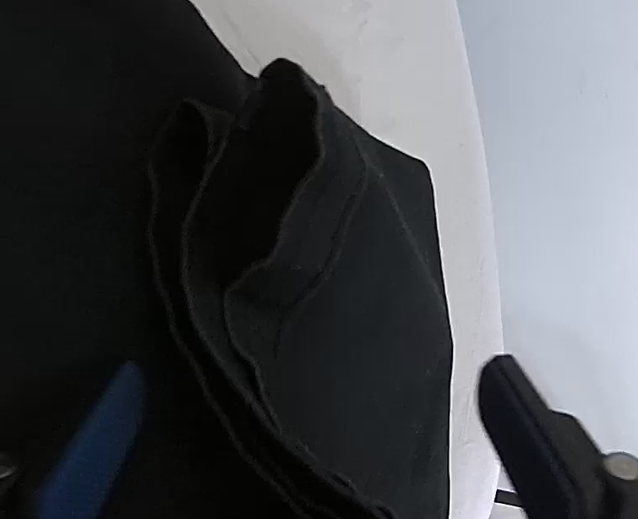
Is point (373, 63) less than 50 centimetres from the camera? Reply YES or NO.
YES
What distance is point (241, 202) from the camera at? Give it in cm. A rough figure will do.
About 13 centimetres.
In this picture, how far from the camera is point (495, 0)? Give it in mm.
I'd estimate 1276 millimetres.
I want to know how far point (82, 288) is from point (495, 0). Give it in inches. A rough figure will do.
Around 59 inches.
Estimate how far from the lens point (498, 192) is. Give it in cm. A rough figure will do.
124 centimetres.
